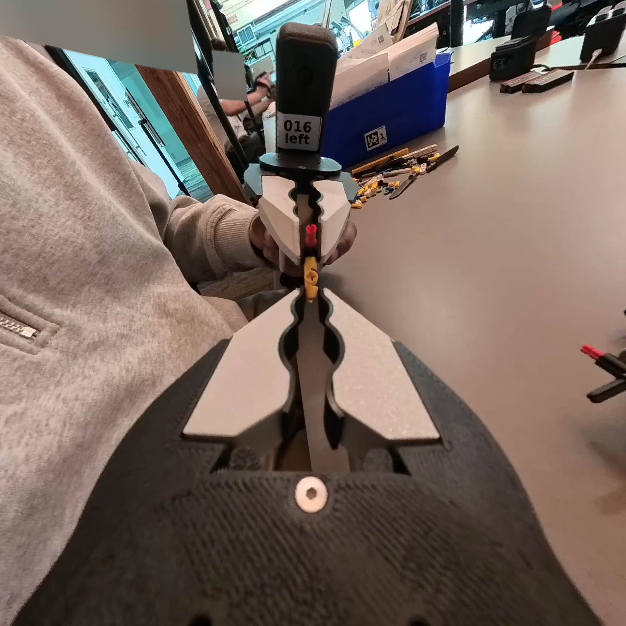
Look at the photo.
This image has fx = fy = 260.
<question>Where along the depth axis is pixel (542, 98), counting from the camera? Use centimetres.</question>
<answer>43.2 centimetres.</answer>
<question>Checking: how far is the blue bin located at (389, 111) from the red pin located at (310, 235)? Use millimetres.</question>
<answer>486 millimetres.</answer>
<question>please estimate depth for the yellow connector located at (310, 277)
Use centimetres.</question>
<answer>14.5 centimetres.</answer>
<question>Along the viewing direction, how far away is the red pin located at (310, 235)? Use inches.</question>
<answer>5.4 inches.</answer>
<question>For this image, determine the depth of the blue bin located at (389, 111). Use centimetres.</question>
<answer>47.4 centimetres.</answer>
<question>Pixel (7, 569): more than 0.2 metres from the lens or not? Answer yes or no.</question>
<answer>No.</answer>
